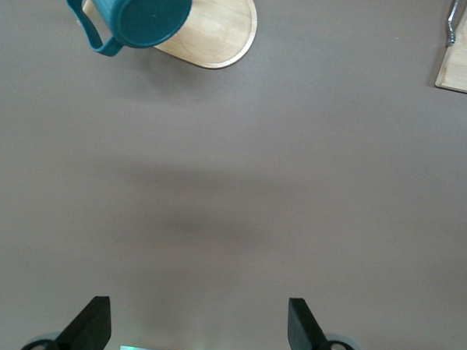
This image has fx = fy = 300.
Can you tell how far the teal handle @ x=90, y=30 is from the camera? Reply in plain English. I'd say 360 millimetres.
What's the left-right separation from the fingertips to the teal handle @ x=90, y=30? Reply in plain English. Close to 146 millimetres left.
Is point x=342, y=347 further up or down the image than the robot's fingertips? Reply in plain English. Point x=342, y=347 is further down in the image.
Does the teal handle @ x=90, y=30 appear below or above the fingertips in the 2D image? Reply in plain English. In the 2D image, the teal handle @ x=90, y=30 is above the fingertips.
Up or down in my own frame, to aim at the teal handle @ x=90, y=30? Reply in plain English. Direction: up.
